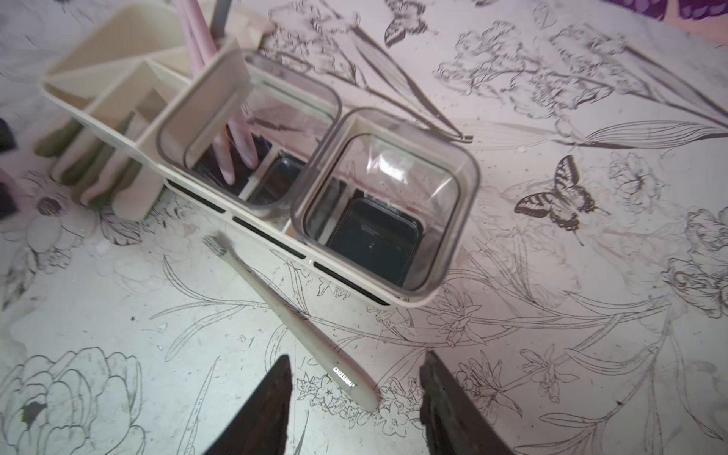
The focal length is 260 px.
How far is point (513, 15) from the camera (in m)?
0.33
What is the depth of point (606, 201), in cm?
25.2
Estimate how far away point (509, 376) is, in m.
0.20
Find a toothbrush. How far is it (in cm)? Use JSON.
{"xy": [350, 380], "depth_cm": 18.9}
